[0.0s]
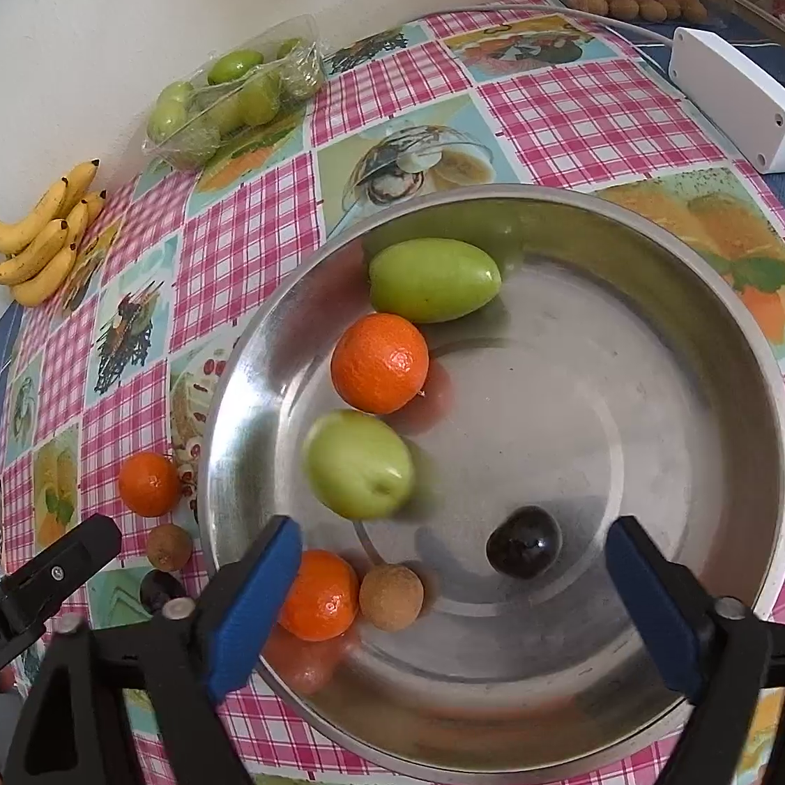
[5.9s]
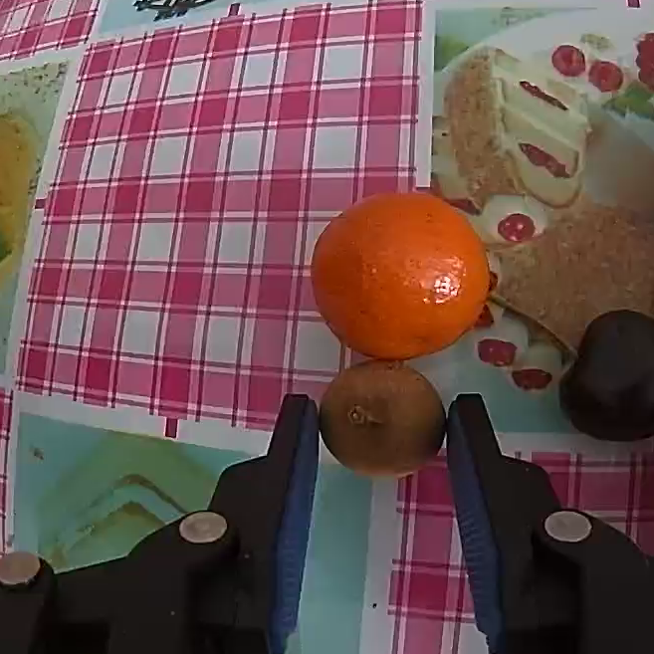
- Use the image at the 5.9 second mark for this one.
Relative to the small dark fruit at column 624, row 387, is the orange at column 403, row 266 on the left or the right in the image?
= left
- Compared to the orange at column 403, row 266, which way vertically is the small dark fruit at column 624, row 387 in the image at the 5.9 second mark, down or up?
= down
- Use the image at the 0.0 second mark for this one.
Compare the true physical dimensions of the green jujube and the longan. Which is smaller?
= longan
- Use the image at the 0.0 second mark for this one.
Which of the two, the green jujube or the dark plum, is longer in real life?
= green jujube
